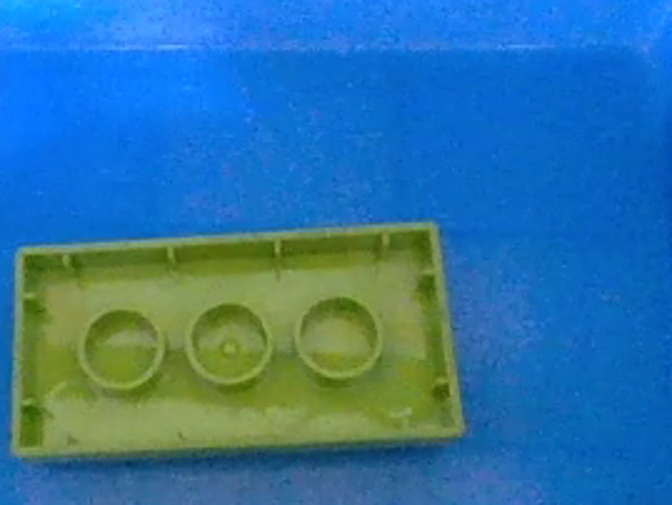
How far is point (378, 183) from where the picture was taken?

6.6 inches

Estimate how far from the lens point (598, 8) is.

6.7 inches

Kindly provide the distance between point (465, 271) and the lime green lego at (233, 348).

1.6 inches

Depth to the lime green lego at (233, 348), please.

6.0 inches

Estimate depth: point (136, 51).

6.8 inches

